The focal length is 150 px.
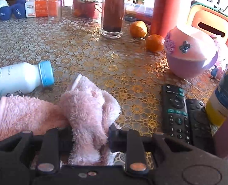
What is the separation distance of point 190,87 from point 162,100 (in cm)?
9.7

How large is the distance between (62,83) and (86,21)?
318 mm

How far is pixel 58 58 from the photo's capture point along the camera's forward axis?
12.25 inches

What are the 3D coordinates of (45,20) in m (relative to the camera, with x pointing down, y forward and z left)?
(-0.261, 0.478, 0.238)

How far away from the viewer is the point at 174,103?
23.0 cm

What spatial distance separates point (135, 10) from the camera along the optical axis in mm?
513

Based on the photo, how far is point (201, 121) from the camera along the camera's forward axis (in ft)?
0.706

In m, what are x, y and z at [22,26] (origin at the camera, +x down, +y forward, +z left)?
(-0.223, 0.427, 0.303)

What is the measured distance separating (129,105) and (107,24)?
0.819 ft

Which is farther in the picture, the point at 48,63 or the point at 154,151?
the point at 48,63

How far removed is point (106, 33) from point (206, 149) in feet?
1.166

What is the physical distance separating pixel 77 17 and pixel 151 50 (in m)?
0.308

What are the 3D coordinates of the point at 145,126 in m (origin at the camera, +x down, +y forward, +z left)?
(0.048, 0.218, -0.046)

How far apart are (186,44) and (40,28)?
41.3 centimetres

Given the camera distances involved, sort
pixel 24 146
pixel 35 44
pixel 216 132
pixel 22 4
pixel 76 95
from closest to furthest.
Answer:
pixel 24 146 < pixel 76 95 < pixel 216 132 < pixel 35 44 < pixel 22 4

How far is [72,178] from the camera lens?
0.168 ft

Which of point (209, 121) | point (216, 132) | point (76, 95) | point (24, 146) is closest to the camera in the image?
point (24, 146)

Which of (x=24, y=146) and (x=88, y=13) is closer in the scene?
(x=24, y=146)

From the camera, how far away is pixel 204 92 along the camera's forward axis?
0.954ft

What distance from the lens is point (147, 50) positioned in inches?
14.96

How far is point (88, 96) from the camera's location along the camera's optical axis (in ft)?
0.373

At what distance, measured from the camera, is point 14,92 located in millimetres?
197
